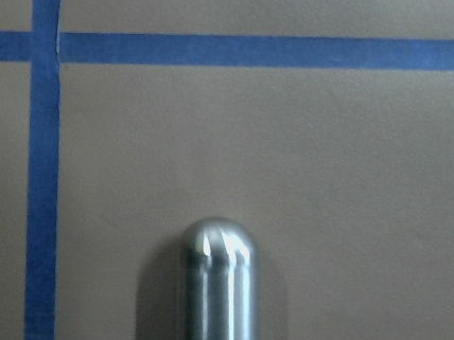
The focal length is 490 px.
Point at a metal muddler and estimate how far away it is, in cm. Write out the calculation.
Pixel: (217, 309)
Edges: (180, 305), (256, 306)
Apparent size = sqrt((256 - 180)^2 + (306 - 305)^2) = 76 px
Actual size ≈ 2.3 cm
Depth = focal length * actual size / apparent size = 490 * 2.3 / 76 = 14.8 cm
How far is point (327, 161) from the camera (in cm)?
15.6
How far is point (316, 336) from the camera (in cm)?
15.6
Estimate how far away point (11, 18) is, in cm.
15.9
